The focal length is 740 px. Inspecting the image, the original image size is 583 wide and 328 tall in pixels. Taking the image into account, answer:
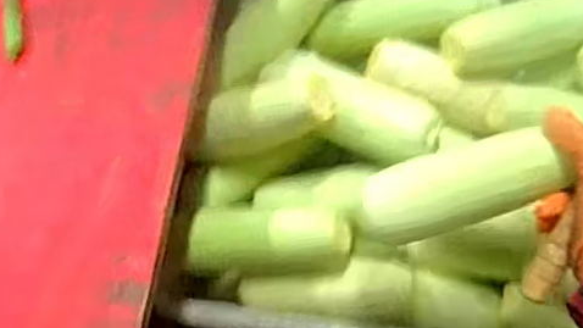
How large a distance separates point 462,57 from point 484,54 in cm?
2.6

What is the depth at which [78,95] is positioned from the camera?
2.332 feet

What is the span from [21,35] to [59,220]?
19.7 cm

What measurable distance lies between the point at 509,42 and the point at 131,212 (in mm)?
419

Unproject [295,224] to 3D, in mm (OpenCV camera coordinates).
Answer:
(5, 61, 742)

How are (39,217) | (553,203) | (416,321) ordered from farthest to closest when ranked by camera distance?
(416,321)
(39,217)
(553,203)

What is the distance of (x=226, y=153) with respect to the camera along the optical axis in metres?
0.767

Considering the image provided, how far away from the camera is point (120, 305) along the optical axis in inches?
24.15

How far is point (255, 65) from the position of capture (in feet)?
2.655

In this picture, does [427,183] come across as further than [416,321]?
No

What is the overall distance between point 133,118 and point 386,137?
24.6 cm

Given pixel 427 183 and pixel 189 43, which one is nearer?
pixel 427 183

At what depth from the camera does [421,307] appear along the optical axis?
2.419ft

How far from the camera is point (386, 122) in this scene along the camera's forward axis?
0.748 m

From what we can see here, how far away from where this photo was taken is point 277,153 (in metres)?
0.778

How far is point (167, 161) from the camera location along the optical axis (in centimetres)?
66.3

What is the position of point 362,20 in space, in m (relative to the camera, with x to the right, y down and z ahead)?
(0.079, -0.158, 0.812)

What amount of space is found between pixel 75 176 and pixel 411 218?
299 mm

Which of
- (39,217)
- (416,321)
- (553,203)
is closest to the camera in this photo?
(553,203)

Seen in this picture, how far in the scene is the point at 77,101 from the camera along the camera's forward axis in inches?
27.89

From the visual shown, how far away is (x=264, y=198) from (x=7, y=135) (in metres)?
0.252

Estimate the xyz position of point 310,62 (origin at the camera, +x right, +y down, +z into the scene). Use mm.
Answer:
(21, -108, 792)
